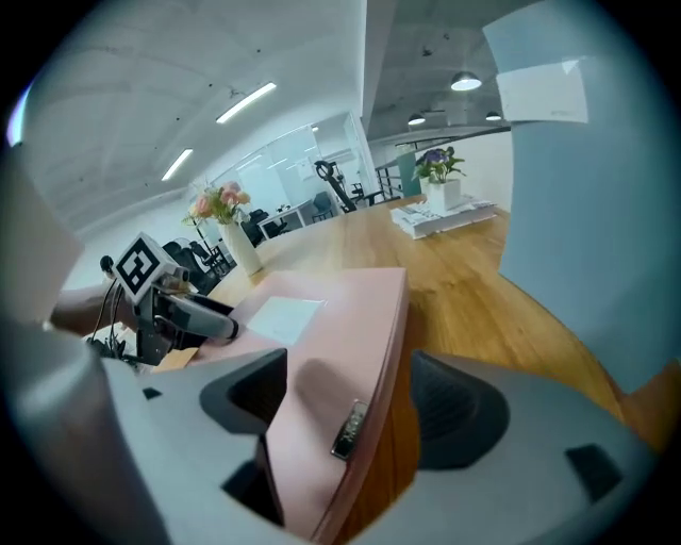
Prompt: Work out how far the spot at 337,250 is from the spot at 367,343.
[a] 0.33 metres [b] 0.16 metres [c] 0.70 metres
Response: a

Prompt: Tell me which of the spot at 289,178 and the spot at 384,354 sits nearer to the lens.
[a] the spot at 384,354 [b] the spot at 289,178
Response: a

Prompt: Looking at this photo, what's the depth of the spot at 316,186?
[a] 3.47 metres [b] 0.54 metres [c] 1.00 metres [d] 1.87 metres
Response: a

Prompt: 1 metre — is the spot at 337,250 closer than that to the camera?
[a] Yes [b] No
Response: a

